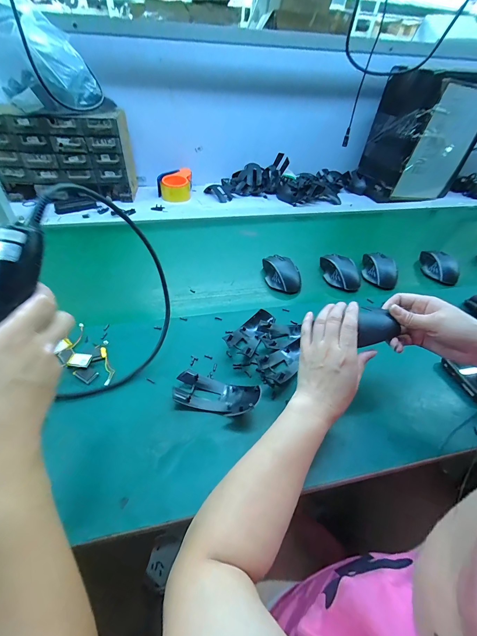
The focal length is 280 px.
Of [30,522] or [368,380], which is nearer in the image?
[30,522]

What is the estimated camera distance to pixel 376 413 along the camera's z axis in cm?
40.3

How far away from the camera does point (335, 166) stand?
1.173 m

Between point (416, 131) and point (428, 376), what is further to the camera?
point (416, 131)

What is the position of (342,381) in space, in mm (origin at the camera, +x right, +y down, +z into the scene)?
(114, 70, 309)

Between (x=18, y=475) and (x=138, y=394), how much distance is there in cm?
19.5

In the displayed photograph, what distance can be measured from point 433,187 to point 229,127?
2.560 feet

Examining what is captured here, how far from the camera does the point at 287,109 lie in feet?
3.112

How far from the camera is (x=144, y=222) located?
2.399ft

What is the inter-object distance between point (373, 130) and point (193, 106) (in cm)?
67.2

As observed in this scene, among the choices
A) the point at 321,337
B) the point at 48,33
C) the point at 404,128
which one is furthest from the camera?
the point at 404,128

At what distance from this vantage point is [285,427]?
1.005 ft

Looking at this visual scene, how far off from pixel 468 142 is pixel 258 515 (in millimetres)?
1097

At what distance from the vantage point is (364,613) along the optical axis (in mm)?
178

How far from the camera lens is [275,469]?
10.90 inches

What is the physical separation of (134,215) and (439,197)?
0.996 meters

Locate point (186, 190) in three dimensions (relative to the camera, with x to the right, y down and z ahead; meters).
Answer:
(-0.167, -0.406, 0.876)

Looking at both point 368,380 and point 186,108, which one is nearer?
point 368,380

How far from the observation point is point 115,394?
15.26 inches

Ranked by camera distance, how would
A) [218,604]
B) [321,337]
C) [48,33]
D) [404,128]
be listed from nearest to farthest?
[218,604], [321,337], [48,33], [404,128]

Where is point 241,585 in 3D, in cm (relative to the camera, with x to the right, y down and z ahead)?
(0.2, 20.7, 21.6)

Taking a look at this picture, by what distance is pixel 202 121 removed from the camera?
3.674 feet

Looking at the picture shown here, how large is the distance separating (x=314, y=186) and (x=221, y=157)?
567 mm
